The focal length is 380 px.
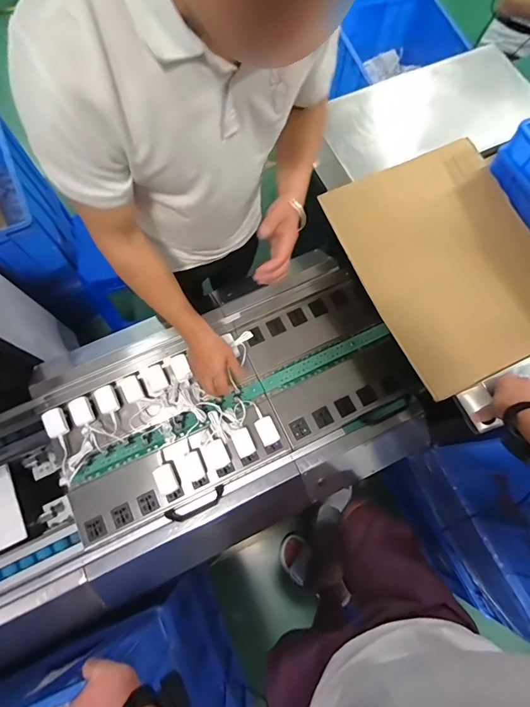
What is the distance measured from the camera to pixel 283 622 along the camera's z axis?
134.3 cm

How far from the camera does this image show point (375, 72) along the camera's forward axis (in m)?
1.559

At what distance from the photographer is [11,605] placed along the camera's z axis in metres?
0.788

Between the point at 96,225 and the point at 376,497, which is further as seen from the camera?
the point at 376,497

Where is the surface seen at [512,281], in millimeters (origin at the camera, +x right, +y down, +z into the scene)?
(544, -159, 839)

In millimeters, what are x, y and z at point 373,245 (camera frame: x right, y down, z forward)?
(236, -234, 829)

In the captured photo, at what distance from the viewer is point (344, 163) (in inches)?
34.65

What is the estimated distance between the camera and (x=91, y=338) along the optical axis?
1446mm

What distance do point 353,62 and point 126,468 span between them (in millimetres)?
1403

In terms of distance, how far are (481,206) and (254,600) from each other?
1.422 meters

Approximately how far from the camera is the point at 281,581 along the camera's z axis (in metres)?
1.357

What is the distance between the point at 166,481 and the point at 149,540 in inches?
5.20

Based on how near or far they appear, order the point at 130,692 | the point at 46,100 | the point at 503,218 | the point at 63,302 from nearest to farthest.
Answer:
the point at 46,100
the point at 130,692
the point at 503,218
the point at 63,302

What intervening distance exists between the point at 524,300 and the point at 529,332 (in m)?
0.076

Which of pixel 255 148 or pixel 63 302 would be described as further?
pixel 63 302

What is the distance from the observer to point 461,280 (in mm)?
835

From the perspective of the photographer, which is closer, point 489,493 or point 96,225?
point 96,225

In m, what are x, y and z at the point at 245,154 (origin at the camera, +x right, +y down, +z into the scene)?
(-0.031, -0.311, 0.596)

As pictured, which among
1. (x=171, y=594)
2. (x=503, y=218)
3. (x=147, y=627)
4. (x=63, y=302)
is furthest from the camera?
(x=63, y=302)

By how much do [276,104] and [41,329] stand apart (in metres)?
0.975

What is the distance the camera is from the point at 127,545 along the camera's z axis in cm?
82.3

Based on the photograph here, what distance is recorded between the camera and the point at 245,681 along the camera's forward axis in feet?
4.062

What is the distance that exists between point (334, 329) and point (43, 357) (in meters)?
0.824
